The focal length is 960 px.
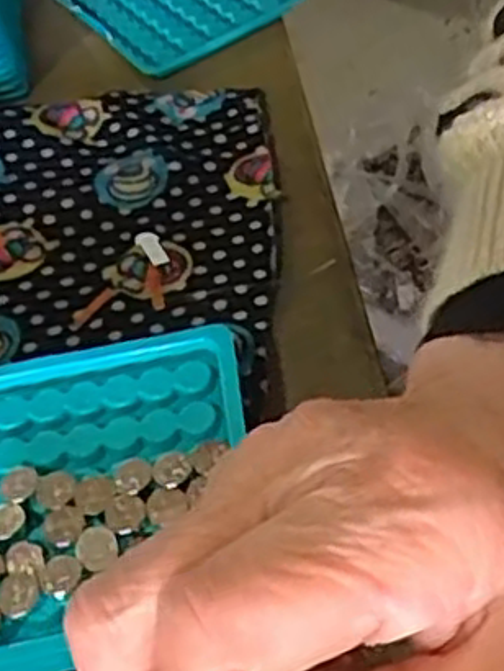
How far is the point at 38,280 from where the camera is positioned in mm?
377

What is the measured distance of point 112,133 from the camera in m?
0.42

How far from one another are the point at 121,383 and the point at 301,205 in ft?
0.40

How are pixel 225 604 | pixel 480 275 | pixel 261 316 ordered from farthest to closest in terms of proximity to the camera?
pixel 261 316 → pixel 480 275 → pixel 225 604

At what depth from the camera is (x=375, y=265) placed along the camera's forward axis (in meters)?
1.10

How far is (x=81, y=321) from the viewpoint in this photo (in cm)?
35.8

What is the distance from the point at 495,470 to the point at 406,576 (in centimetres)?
2.8

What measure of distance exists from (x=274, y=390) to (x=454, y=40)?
1.42 m

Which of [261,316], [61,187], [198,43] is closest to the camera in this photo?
[261,316]

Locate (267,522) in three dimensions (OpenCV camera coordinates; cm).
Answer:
(0.3, 3.1, 16.4)

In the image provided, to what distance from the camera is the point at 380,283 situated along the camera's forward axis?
1084 mm

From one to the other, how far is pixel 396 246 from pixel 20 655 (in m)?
0.90

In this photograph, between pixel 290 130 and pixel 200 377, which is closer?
pixel 200 377

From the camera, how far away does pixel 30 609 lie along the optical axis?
0.26 meters

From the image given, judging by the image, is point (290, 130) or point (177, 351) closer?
point (177, 351)

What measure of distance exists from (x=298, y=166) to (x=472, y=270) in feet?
0.54

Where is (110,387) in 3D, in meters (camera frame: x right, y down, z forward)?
(-0.044, 0.016, 0.308)

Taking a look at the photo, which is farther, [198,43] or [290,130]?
[198,43]

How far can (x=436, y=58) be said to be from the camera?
157.2cm

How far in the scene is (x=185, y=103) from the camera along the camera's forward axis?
0.43 metres

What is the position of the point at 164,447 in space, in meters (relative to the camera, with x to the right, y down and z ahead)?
(-0.026, 0.033, 0.292)

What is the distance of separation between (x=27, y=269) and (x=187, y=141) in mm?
89

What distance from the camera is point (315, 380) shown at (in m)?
0.33
